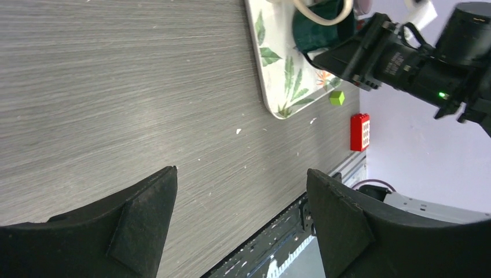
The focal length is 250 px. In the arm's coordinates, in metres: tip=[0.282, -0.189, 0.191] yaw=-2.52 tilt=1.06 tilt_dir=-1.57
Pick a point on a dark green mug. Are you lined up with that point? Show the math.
Dark green mug: at (316, 37)
Going straight down, the gripper lands at: (126, 147)
Error right in the picture ≈ 0.298 m
Error up in the picture ≈ 0.173 m
Picture right, in the arm's axes = (cos(yaw), sin(yaw)) = (cos(-2.52), sin(-2.52)) = (-0.813, -0.582)
Picture up, in the arm's axes = (-sin(yaw), cos(yaw)) = (0.582, -0.813)
Move = error right · picture right + error up · picture up = 0.298 · (-0.813, -0.582) + 0.173 · (0.582, -0.813) = (-0.142, -0.314) m
New position = tip + move = (0.282, -0.189) + (-0.142, -0.314) = (0.140, -0.503) m
Length of the move = √((-0.142)² + (-0.314)²) = 0.345 m
Lined up (within 0.02 m)? 0.345 ≥ 0.02, so no
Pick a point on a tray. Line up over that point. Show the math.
Tray: at (295, 84)
Going straight down, the gripper lands at: (126, 147)
Error right in the picture ≈ 0.317 m
Error up in the picture ≈ 0.100 m
Picture right, in the arm's axes = (cos(yaw), sin(yaw)) = (cos(-2.52), sin(-2.52)) = (-0.813, -0.582)
Picture up, in the arm's axes = (-sin(yaw), cos(yaw)) = (0.582, -0.813)
Move = error right · picture right + error up · picture up = 0.317 · (-0.813, -0.582) + 0.100 · (0.582, -0.813) = (-0.200, -0.266) m
New position = tip + move = (0.282, -0.189) + (-0.200, -0.266) = (0.082, -0.455) m
Length of the move = √((-0.200)² + (-0.266)²) = 0.333 m
Lined up to begin with (within 0.02 m)? 0.333 ≥ 0.02, so no
